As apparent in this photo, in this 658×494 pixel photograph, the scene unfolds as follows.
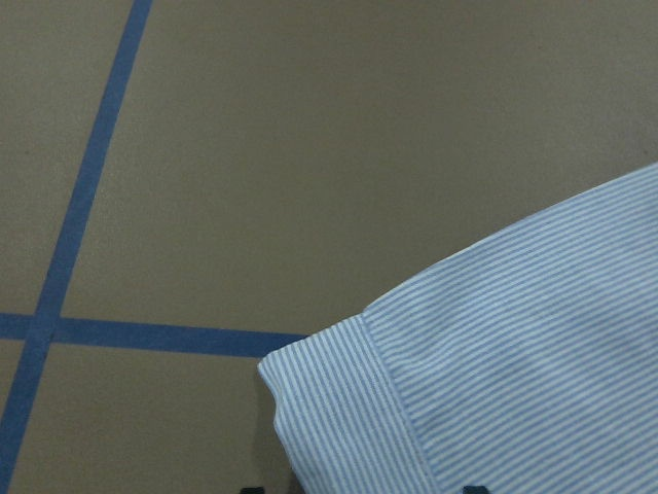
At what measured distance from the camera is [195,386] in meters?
0.174

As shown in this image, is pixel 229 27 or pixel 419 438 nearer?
pixel 419 438

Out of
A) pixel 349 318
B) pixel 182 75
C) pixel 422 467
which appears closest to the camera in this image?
pixel 422 467

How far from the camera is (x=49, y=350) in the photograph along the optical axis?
0.180 metres

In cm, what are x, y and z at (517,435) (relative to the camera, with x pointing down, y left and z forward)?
(6.3, -6.4, 16.2)

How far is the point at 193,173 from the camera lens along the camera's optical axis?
0.209m

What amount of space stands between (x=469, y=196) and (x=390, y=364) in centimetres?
8.1

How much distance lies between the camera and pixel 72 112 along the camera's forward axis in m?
0.223

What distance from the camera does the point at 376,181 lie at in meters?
0.207

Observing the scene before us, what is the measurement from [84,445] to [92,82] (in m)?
0.164

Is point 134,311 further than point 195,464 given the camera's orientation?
Yes

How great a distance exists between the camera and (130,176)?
0.687 feet

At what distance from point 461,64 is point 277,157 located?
10.2 centimetres

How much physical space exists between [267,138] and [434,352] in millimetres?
117

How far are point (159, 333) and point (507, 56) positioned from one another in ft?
0.669

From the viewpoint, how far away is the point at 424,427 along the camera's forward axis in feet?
0.534

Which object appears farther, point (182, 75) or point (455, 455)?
point (182, 75)

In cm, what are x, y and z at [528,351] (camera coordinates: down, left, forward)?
(3.7, -7.3, 17.5)

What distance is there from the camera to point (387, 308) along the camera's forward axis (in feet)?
0.597

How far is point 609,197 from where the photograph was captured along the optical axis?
201 millimetres

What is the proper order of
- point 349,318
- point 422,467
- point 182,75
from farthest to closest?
point 182,75, point 349,318, point 422,467

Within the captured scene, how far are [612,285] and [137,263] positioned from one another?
0.617 ft

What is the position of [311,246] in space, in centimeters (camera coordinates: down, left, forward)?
(-0.1, 0.8, 19.5)
